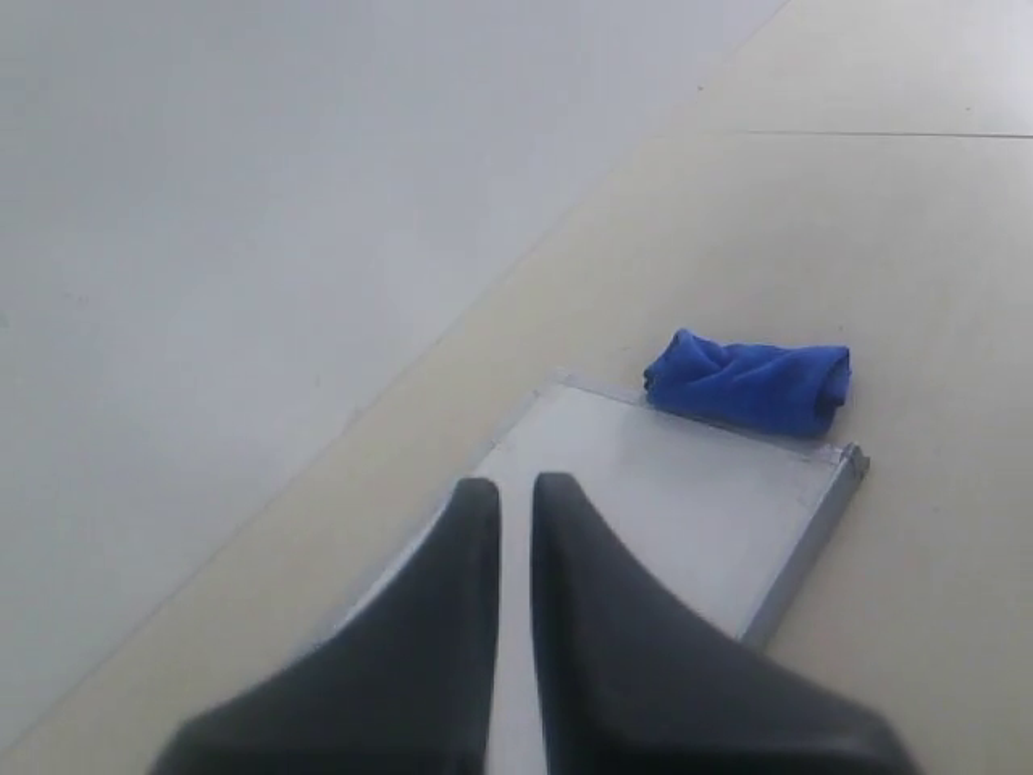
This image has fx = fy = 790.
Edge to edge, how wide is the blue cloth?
around 69 mm
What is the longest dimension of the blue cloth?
around 157 mm
